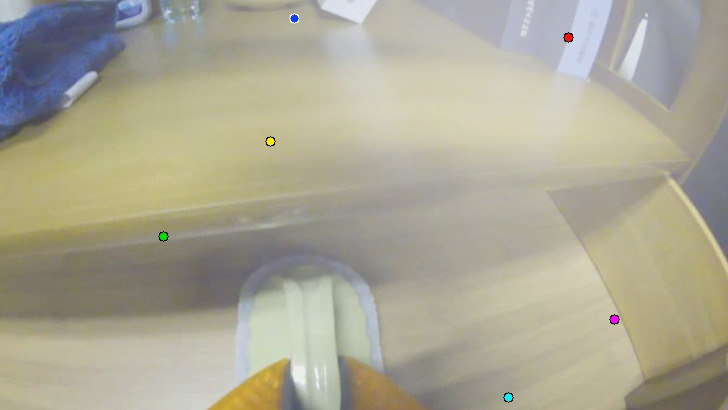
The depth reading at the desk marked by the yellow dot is 4.6 inches.
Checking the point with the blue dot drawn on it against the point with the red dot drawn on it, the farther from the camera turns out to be the point with the blue dot drawn on it.
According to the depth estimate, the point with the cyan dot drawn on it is 6.4 inches from the camera.
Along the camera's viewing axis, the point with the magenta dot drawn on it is 8.0 inches out.
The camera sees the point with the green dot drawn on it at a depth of 3.6 inches.
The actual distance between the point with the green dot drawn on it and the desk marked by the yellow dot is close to 2.0 inches.
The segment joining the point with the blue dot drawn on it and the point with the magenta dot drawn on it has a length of 14.0 inches.
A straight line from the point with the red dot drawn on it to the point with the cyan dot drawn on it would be 10.7 inches long.
